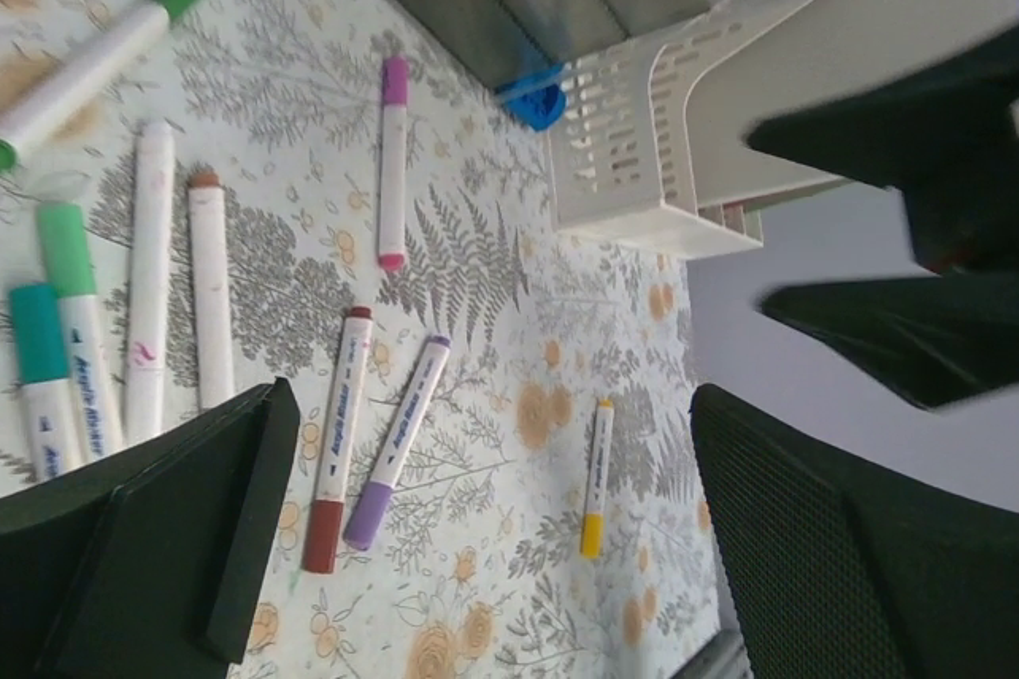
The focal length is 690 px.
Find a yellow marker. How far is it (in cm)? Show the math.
Position in the image: (596, 503)
Endpoints: (589, 557), (607, 400)
Apparent size = sqrt((607 - 589)^2 + (557 - 400)^2) = 158 px
Actual size ≈ 12.4 cm
Depth = focal length * actual size / apparent size = 690 * 12.4 / 158 = 54.2 cm
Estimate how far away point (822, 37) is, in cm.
51.7
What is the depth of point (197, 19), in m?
0.286
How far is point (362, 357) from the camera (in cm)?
32.7
